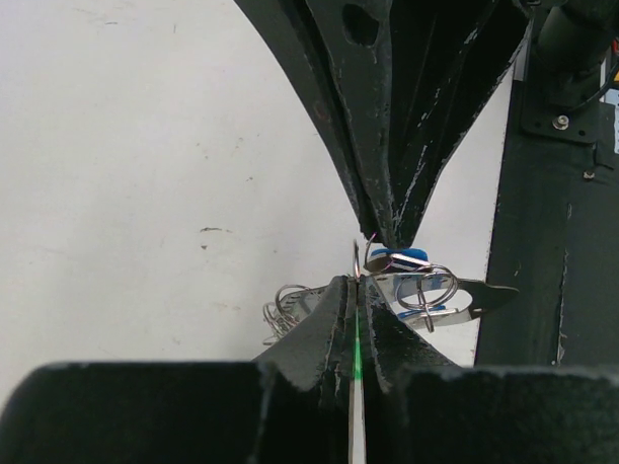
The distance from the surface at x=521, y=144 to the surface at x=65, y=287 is 0.408 meters.
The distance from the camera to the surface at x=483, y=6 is 0.106 meters.
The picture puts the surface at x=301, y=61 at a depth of 0.108 meters.
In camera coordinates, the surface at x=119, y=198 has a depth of 0.402 meters.
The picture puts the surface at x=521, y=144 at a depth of 0.381 meters.
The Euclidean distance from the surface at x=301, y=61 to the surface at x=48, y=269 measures 0.355 meters.
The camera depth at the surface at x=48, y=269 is 0.385 meters.
